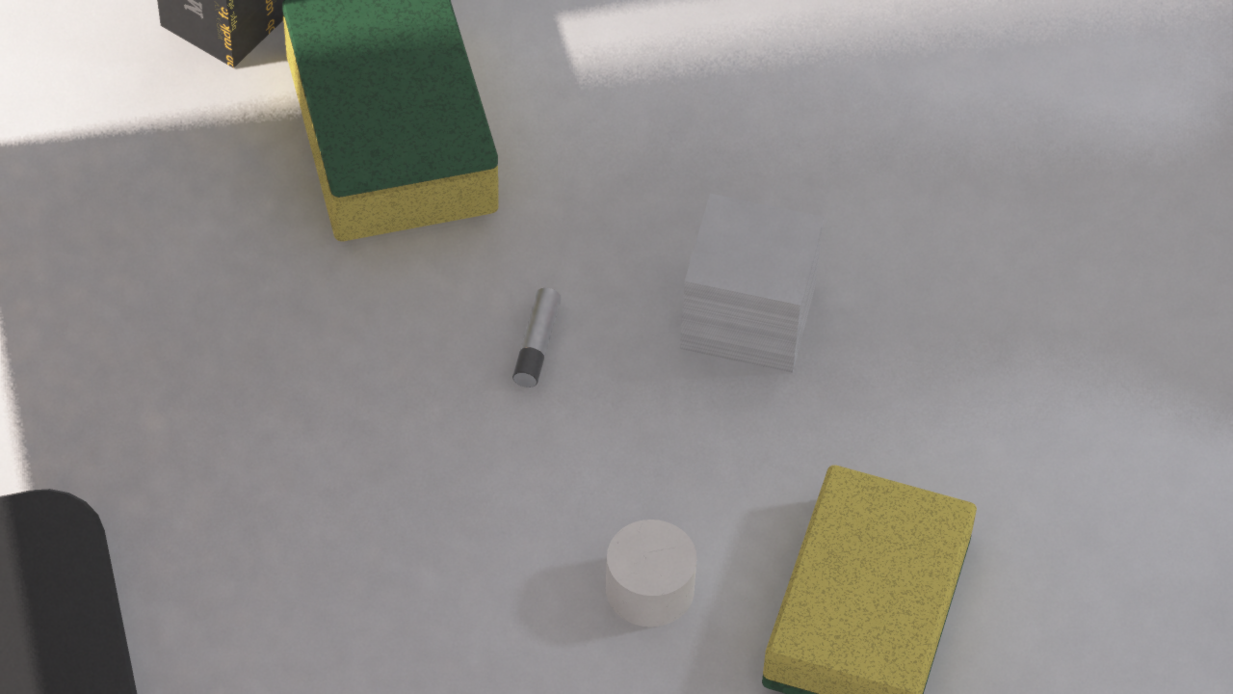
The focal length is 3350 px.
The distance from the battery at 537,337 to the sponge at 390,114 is 0.12 meters.
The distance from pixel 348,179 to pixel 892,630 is 0.30 meters.
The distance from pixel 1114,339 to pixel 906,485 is 0.13 meters.
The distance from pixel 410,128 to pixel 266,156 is 0.07 meters.
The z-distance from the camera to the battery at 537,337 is 1.36 meters.
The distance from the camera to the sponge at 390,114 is 1.39 meters.
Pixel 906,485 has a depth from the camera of 1.30 meters.
